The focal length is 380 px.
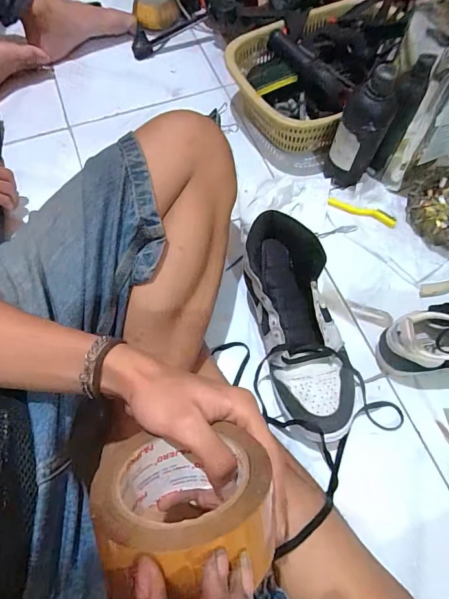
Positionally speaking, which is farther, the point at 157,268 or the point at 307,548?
the point at 157,268

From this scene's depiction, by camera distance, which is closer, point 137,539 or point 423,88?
point 137,539

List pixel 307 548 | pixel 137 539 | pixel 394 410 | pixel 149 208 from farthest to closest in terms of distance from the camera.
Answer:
pixel 394 410 > pixel 149 208 > pixel 307 548 > pixel 137 539

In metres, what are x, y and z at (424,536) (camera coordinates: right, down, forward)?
(0.218, 0.259, 0.418)

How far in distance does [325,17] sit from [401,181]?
1.137 feet

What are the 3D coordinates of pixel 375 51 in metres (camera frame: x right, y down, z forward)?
(0.263, -0.432, 0.668)

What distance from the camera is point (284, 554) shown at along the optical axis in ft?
1.038

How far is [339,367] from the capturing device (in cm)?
46.2

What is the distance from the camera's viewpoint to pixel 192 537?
0.183m

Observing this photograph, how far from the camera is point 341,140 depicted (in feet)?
1.838

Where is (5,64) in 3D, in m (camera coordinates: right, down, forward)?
(-0.410, -0.441, 0.718)

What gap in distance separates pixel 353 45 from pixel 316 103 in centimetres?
9.7

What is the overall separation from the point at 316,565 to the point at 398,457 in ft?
0.626

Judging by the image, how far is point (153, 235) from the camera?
0.383 metres

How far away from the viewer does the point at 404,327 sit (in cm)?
43.5

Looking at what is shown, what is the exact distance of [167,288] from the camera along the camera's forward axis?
39.7 centimetres

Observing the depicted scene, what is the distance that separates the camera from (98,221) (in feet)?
1.260

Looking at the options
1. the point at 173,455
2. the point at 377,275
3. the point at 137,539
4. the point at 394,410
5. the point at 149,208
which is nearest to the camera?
the point at 137,539

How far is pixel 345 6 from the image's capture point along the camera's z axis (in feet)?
2.286

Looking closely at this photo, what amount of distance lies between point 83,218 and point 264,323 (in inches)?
9.37

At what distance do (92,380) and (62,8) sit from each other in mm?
789

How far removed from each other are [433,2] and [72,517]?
678 millimetres
